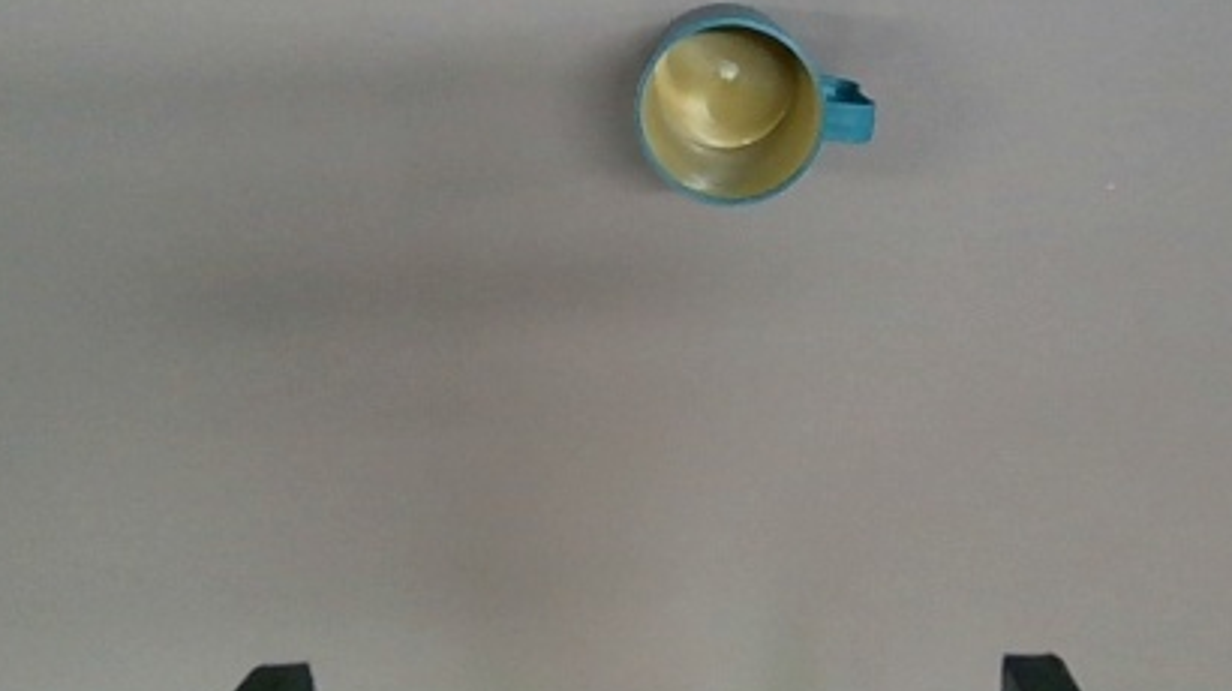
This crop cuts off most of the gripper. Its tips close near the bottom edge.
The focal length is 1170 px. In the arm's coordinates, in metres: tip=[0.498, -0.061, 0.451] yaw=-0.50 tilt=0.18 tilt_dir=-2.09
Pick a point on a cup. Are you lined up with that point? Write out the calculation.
Cup: at (740, 109)
Going straight down, the gripper lands at: (709, 118)
Gap right in the image ≈ 0.016 m
Gap up in the image ≈ 0.006 m
Image right, in the arm's axes = (cos(yaw), sin(yaw)) = (cos(-0.50), sin(-0.50)) = (0.878, -0.479)
Image up, in the arm's axes = (-sin(yaw), cos(yaw)) = (0.479, 0.878)
Move = gap right × image right + gap up × image up = 0.016 × (0.878, -0.479) + 0.006 × (0.479, 0.878) = (0.017, -0.002) m
Target = tip + move = (0.498, -0.061) + (0.017, -0.002) = (0.515, -0.063) m
Length of the move = √(0.017² + (-0.002)²) = 0.017 m
Lined up (within 0.02 m)? 0.017 < 0.02, so yes
